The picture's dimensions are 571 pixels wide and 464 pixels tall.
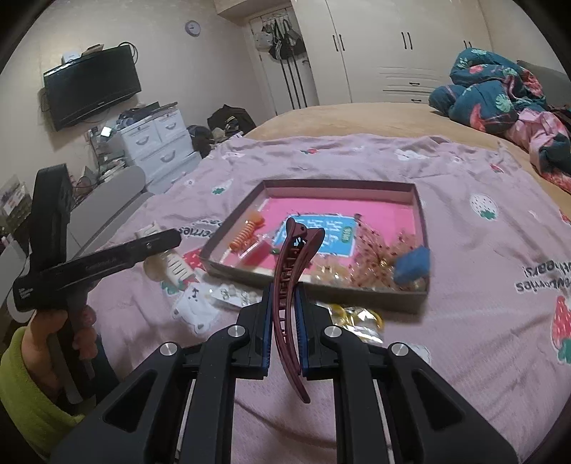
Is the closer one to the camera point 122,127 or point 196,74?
point 122,127

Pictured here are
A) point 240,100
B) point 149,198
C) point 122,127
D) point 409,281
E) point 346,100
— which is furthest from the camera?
point 240,100

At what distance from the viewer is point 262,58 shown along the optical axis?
2.528 meters

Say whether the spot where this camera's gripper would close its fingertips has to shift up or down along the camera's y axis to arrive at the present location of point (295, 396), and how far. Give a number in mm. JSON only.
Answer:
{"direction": "down", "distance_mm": 115}

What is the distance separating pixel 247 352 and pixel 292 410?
14.7 cm

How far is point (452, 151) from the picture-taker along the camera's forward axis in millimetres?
450

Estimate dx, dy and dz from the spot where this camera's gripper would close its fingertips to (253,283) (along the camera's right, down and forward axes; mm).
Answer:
(-39, 25, 143)

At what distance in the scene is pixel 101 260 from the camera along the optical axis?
115mm

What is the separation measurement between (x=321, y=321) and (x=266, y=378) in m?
0.149

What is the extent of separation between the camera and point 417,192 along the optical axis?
0.306 meters

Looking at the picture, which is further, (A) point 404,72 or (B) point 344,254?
(A) point 404,72

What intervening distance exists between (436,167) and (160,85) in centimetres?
216.4

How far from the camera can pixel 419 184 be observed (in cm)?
36.5

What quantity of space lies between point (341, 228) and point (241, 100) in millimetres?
2924

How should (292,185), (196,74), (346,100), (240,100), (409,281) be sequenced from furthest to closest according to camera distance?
(240,100) → (346,100) → (196,74) → (292,185) → (409,281)

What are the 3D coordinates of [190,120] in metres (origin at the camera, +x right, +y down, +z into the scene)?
(-0.944, -1.149, 1.855)

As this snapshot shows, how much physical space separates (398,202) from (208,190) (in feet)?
1.495

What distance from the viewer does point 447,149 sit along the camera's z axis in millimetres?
461

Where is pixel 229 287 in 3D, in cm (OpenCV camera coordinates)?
(-7.1, 6.9, 27.6)

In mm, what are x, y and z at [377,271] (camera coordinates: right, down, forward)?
(109, 43, 238)

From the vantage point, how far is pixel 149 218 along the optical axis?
0.516 metres

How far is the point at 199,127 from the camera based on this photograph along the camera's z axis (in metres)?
1.663

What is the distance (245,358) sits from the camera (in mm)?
66

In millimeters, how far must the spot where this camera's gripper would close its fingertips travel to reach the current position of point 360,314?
119

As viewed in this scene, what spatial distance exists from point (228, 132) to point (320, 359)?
2246 millimetres

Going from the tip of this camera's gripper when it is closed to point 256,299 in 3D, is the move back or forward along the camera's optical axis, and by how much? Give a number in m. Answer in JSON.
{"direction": "forward", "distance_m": 0.125}

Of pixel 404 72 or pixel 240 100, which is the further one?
pixel 240 100
